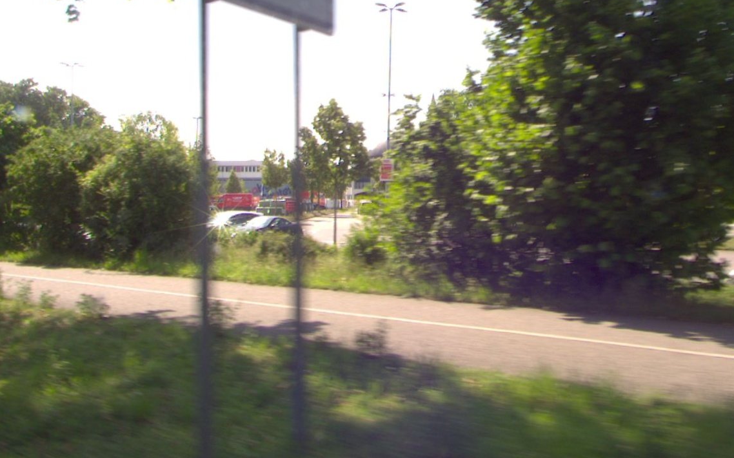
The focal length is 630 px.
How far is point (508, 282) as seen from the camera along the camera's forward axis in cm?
1043

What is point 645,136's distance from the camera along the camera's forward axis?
28.0 feet

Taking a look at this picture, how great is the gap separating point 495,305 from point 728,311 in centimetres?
322

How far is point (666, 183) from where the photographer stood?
8277mm

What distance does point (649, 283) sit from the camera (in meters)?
9.00

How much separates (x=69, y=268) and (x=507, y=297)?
1145cm

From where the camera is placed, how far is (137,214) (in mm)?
16590

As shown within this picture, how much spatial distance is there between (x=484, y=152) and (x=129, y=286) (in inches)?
276

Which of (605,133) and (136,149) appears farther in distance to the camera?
(136,149)

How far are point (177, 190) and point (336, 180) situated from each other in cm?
797

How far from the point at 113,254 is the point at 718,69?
46.6ft

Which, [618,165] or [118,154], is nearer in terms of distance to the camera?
[618,165]

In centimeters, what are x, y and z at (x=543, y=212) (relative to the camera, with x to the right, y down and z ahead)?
(261, -23, 917)

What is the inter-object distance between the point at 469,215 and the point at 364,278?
226 cm

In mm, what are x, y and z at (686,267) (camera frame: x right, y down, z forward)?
(4647, 543, 8908)

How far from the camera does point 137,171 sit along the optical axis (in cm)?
1643

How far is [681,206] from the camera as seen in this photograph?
8.37m

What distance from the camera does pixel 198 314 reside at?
8.85 metres

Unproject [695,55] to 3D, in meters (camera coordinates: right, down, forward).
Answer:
(4.60, -2.34, 8.48)

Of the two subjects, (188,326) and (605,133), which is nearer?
(188,326)

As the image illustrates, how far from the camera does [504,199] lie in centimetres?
1128

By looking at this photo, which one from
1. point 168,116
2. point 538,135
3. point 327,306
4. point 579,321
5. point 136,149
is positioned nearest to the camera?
point 579,321

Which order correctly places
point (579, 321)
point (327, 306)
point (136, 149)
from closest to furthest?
1. point (579, 321)
2. point (327, 306)
3. point (136, 149)
